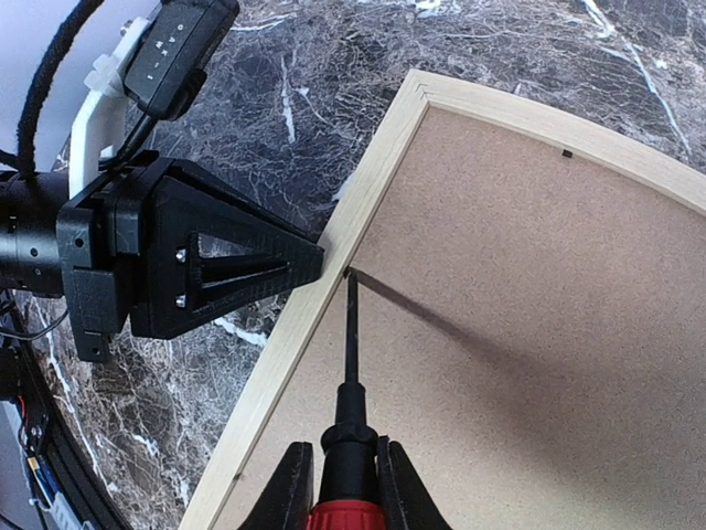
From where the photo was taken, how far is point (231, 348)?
0.22 metres

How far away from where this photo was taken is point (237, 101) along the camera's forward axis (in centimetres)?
26.4

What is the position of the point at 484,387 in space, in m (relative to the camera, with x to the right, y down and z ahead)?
(0.059, 0.050, 0.144)

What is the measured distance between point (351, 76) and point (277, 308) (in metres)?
0.15

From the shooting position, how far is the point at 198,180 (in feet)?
0.51

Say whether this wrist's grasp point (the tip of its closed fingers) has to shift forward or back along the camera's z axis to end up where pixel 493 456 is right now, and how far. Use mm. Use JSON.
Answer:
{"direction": "forward", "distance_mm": 42}

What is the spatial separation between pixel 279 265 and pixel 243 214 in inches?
1.34

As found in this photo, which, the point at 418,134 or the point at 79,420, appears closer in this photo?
the point at 418,134

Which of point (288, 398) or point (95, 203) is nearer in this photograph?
point (95, 203)

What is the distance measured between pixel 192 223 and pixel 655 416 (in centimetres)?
20.4

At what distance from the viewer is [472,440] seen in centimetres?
14.0

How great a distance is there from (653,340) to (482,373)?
0.255 feet

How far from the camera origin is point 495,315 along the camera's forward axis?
0.15 m

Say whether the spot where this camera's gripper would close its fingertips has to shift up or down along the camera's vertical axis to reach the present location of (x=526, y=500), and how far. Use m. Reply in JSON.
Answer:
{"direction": "down", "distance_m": 0.047}

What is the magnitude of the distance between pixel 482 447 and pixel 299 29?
0.997 ft

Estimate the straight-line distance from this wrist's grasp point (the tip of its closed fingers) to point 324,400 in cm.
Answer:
7.6

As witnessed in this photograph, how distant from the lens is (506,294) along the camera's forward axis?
0.15m

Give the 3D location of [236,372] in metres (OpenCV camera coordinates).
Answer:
(-0.063, 0.063, 0.212)

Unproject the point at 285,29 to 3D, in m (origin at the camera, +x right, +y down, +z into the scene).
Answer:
(-0.047, -0.192, 0.265)

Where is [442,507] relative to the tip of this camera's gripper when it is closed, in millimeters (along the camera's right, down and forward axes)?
(43, 53, 44)

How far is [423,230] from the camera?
6.61 inches

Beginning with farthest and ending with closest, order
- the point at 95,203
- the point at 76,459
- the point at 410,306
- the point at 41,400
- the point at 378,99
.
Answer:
the point at 41,400 → the point at 76,459 → the point at 378,99 → the point at 410,306 → the point at 95,203

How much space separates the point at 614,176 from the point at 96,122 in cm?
21.7

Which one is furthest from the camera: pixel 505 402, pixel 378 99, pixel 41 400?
pixel 41 400

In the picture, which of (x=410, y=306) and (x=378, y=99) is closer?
(x=410, y=306)

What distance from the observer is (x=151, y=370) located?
23.9cm

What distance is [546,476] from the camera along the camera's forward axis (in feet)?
0.41
